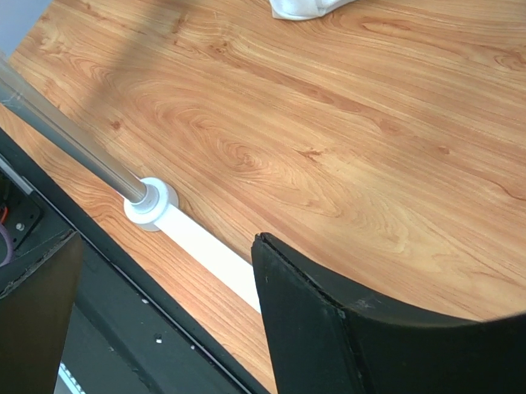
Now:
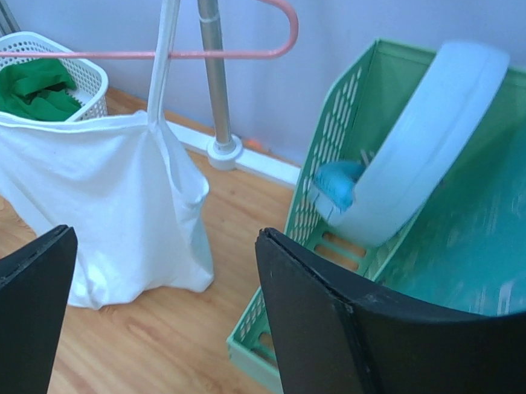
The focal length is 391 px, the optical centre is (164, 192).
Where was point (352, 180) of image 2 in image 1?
out of view
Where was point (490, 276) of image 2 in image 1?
out of view
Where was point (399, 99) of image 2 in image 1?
out of view
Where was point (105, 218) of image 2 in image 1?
out of view
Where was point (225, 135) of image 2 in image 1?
out of view
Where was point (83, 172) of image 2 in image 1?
out of view
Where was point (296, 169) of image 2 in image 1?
out of view
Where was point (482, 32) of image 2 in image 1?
out of view
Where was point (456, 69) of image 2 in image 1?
out of view
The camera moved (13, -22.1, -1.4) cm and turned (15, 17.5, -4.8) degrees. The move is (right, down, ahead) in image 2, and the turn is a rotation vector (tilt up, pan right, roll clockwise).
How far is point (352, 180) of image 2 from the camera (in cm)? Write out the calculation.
Match in image 1: out of view, so can't triangulate
Depth ≈ 37.3 cm
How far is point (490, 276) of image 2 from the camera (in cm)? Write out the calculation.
Match in image 1: out of view, so can't triangulate
Depth ≈ 25.8 cm
